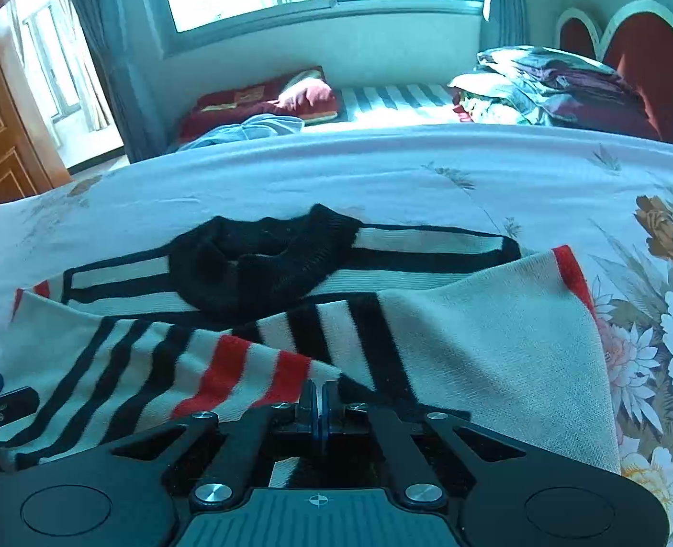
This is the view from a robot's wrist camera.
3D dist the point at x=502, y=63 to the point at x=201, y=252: 119.6 centimeters
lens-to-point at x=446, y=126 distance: 41.8 centimeters
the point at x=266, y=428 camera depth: 8.2 centimeters
